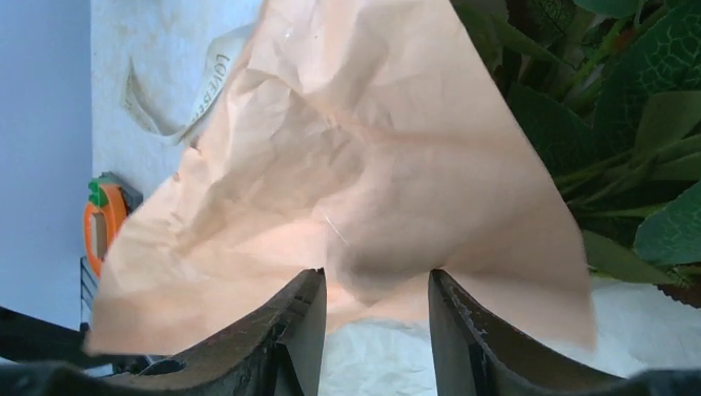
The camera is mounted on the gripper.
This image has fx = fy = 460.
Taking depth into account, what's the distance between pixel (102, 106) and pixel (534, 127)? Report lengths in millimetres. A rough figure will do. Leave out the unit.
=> 625
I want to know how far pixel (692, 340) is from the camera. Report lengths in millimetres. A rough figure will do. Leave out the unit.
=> 137
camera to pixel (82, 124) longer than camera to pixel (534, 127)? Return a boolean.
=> true
